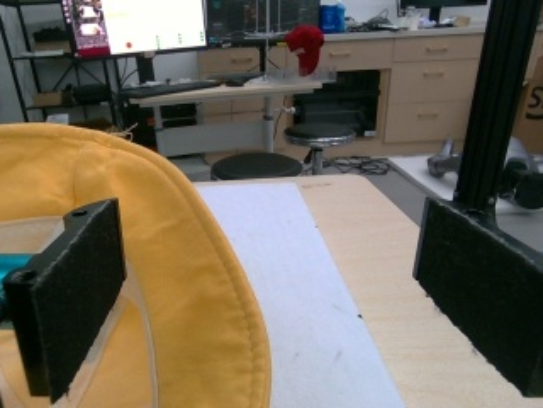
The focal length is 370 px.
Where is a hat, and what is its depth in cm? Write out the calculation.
Position in the image: (304, 39)
Edges: (299, 25), (316, 66)
Apparent span = √((316 − 299)² + (66 − 25)²) = 44 px
Actual span ≈ 18.3 cm
Depth = focal length × actual span / apparent span = 370 × 18.3 / 44 = 153.9 cm
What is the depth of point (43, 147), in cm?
17.0
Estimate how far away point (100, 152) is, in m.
0.163
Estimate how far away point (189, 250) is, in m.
0.123
